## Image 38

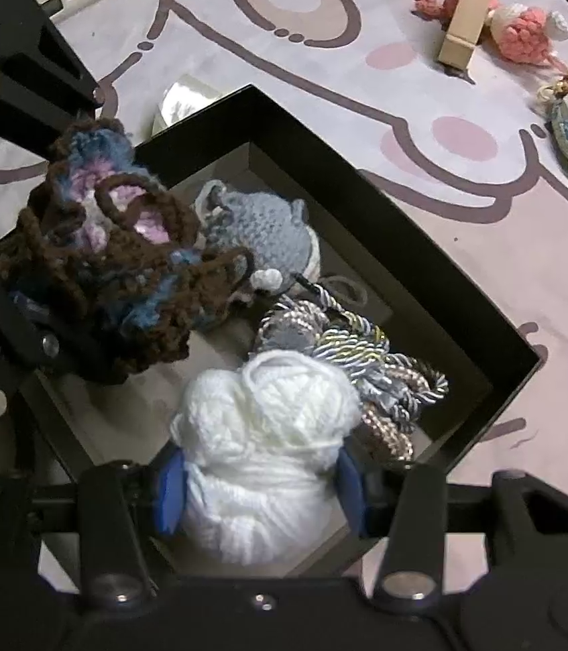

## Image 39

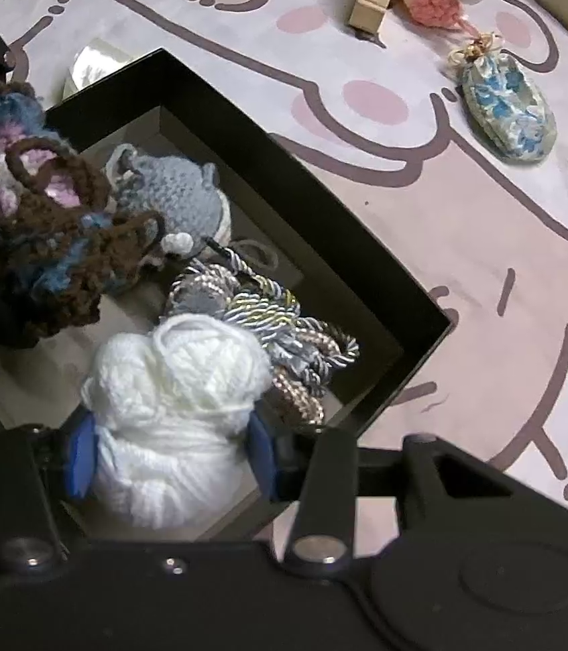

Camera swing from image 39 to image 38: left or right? left
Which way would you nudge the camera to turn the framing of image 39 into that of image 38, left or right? left
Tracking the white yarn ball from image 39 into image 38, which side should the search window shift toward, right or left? right
